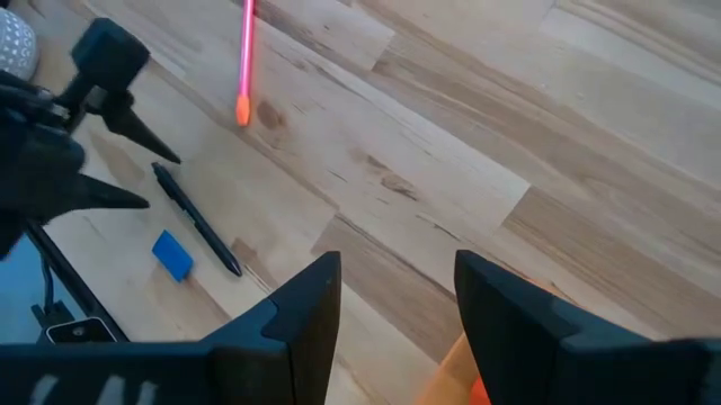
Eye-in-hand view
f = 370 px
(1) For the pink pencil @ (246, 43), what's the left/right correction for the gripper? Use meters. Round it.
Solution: left by 0.12
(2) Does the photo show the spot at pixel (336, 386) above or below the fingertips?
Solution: below
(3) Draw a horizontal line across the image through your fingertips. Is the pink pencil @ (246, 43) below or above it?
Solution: above
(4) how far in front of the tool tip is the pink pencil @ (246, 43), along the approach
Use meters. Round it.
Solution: 0.25
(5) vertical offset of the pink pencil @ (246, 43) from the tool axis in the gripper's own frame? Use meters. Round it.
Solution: up by 0.07
